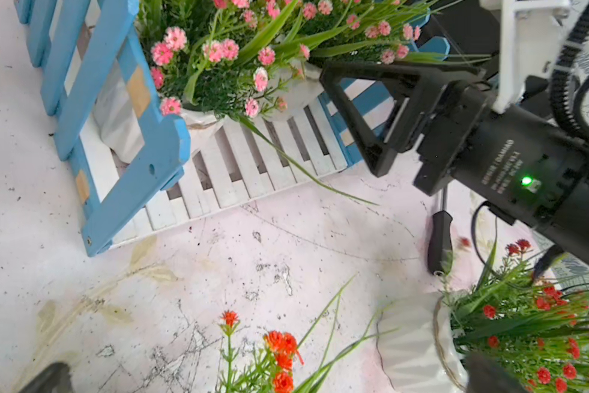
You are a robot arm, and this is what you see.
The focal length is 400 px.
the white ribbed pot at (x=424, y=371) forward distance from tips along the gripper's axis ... 7.0 in.
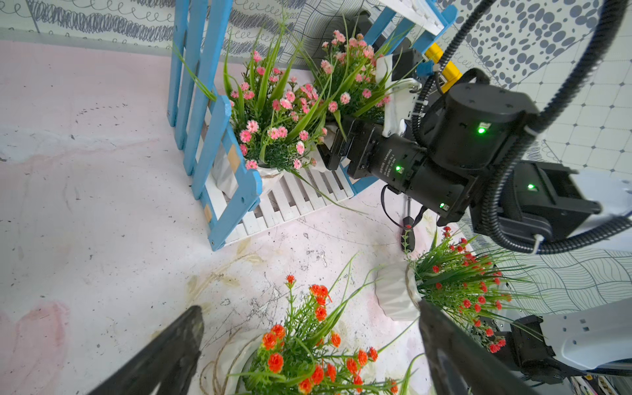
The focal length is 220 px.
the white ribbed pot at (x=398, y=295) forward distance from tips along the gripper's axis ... 7.4 in.
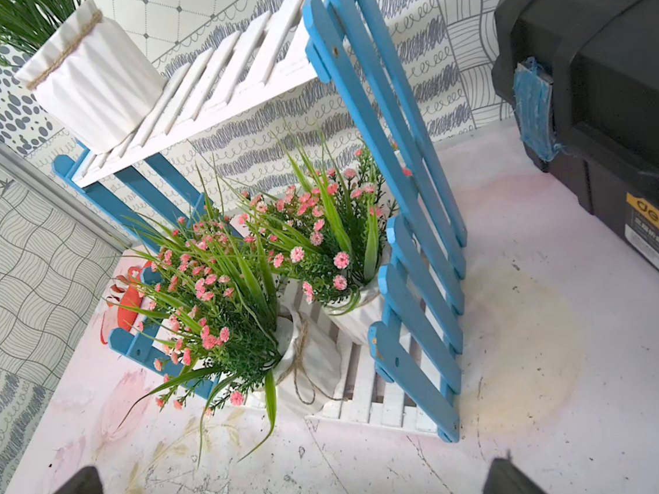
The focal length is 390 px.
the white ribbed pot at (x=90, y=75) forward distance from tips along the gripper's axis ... 10.2 in.
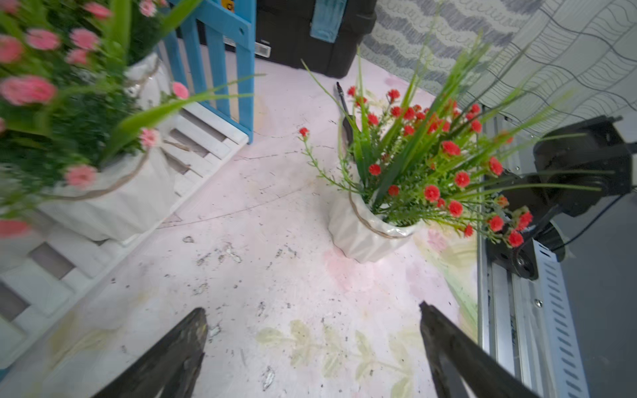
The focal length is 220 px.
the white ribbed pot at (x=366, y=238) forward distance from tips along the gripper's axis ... 4.7 in.
